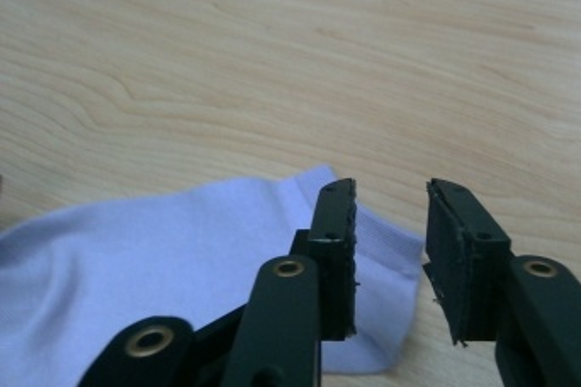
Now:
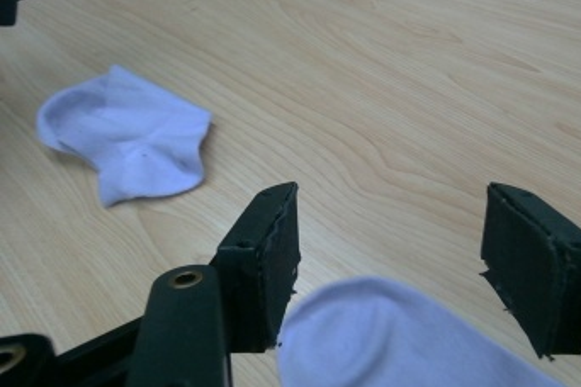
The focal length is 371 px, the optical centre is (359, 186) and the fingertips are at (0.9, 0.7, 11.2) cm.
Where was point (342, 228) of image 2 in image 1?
[68, 167]
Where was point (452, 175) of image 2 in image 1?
[201, 94]
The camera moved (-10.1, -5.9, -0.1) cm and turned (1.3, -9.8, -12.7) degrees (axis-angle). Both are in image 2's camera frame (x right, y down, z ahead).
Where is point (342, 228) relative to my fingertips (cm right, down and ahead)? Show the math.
Match in image 1: (68, 167)
Lens distortion: small
Corrected for the turn = (68, 167) rotated by (-1.3, 9.8, 12.7) degrees = (168, 127)
Shift in x = 168 - 342 = -174 px
Pixels from centre = 168 - 359 = -191 px
Depth = (focal length × move right - pixels from centre × move ahead) / shift = (371 × (-10.1) - (-191) × (-0.1)) / (-174) = (-3747.1 - 19.1) / (-174) = -3766.2 / (-174) = 21.6 cm
Right of the camera = (x - centre x) × depth / focal length = (342 - 359) × 21.6 / 371 = -1.0 cm
Down from the camera = (y - centre y) × depth / focal length = (228 - 186) × 21.6 / 371 = 2.4 cm
From the fingertips = (right, down, depth) - fingertips = (-1.0, 2.4, 21.6) - (0.9, 0.7, 11.2) = (-1.9, 1.7, 10.4) cm
Between the fingers? no
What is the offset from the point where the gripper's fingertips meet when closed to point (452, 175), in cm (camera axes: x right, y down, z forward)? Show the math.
Match in image 1: (201, 94)
Lens distortion: small
Corrected for the turn = (201, 94) rotated by (-1.3, 9.8, 12.7) degrees = (293, 83)
Shift in x = 293 - 452 = -159 px
Pixels from centre = 293 - 359 = -66 px
Depth = (focal length × move right - pixels from centre × move ahead) / shift = (371 × (-10.1) - (-66) × (-0.1)) / (-159) = (-3747.1 - 6.6) / (-159) = -3753.7 / (-159) = 23.6 cm
Right of the camera = (x - centre x) × depth / focal length = (452 - 359) × 23.6 / 371 = 5.9 cm
Down from the camera = (y - centre y) × depth / focal length = (175 - 186) × 23.6 / 371 = -0.7 cm
From the fingertips = (right, down, depth) - fingertips = (5.9, -0.7, 23.6) - (0.9, 0.7, 11.2) = (5.0, -1.4, 12.4) cm
Between the fingers? no
